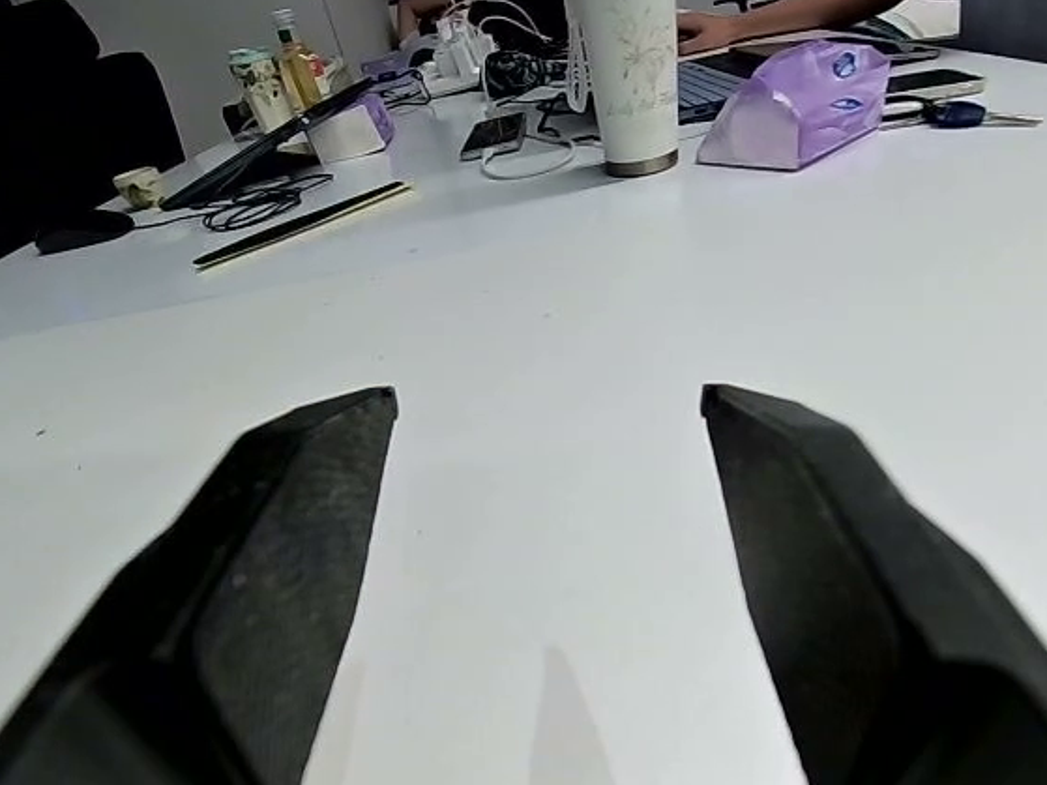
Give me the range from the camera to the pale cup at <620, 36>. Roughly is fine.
41 centimetres.
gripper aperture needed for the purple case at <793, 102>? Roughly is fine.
12 centimetres.
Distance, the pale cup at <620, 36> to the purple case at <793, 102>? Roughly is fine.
13 centimetres.
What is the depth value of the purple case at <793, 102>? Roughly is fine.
40 centimetres.
